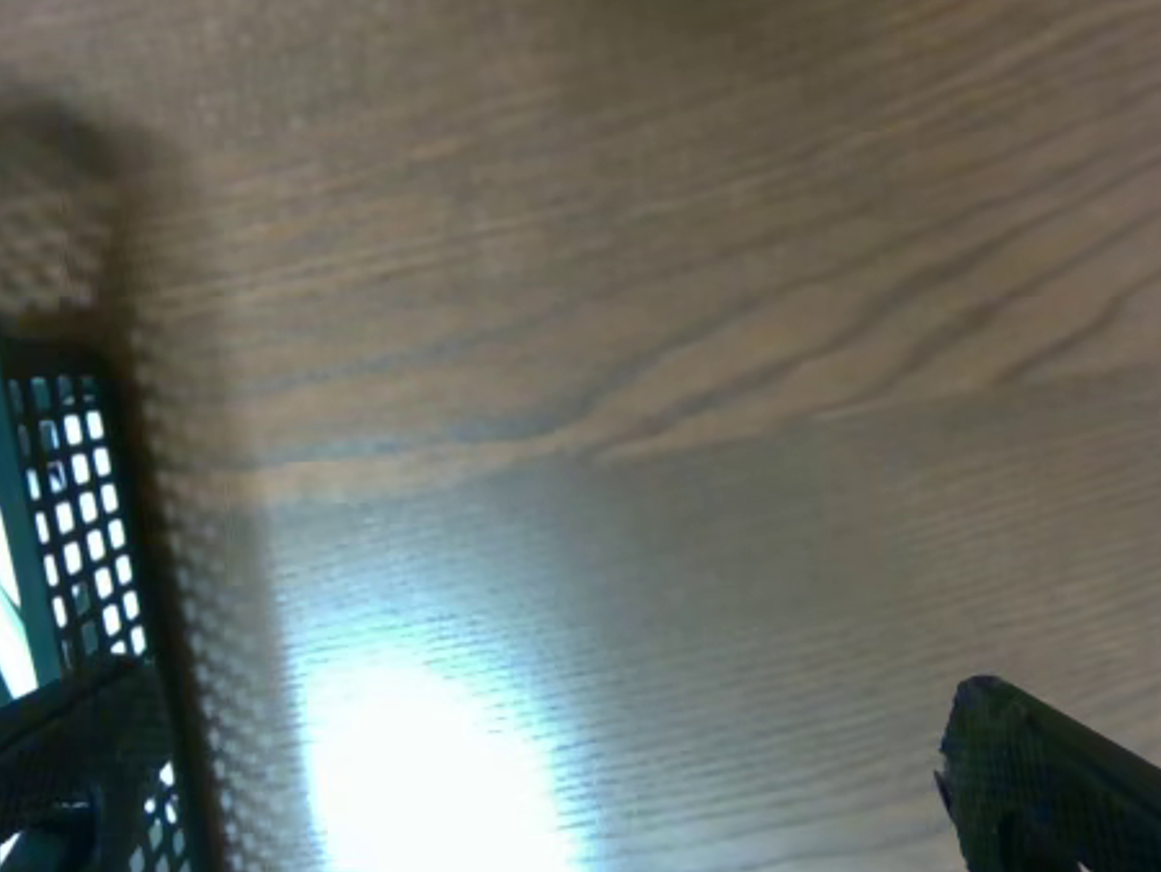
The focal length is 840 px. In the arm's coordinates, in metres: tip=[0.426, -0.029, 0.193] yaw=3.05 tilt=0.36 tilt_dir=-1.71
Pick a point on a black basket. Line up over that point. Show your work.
Black basket: at (76, 594)
Spot straight below the gripper: (540, 485)
Offset right in the image ≈ -0.134 m
Offset up in the image ≈ -0.024 m
Image right, in the arm's axes = (cos(yaw), sin(yaw)) = (cos(3.05), sin(3.05)) = (-0.996, 0.091)
Image up, in the arm's axes = (-sin(yaw), cos(yaw)) = (-0.091, -0.996)
Move = offset right × image right + offset up × image up = -0.134 × (-0.996, 0.091) + (-0.024) × (-0.091, -0.996) = (0.136, 0.012) m
New position = tip + move = (0.426, -0.029) + (0.136, 0.012) = (0.562, -0.017) m
Length of the move = √(0.136² + 0.012²) = 0.137 m
Already lined up (within 0.02 m)? 0.137 ≥ 0.02, so no
